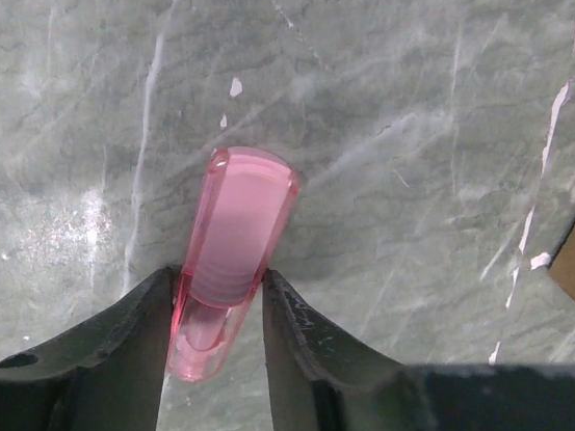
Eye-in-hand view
Depth check: which is nearer the camera, the point at 287,358 or the pink translucent tube at 237,221? Answer: The point at 287,358.
What's the straight distance from the point at 486,8 over to the point at 154,14? Answer: 9.2 cm.
Distance of the point at 364,219 from the lens? Answer: 15.4 cm.
Hey, which is nearer the camera, the point at 36,128 or the point at 202,296? Answer: The point at 36,128.
depth of the point at 154,14 Answer: 11.6 cm.
If you stretched a string from the point at 36,128 straight to the pink translucent tube at 237,221, how long would it be? Answer: 6.4 cm.
Taking 30 cm as the threshold, is the point at 486,8 beyond it from the camera? (Y/N) Answer: N.
I want to know how far the point at 255,126 is from the point at 287,358. Answer: 7.4 cm.
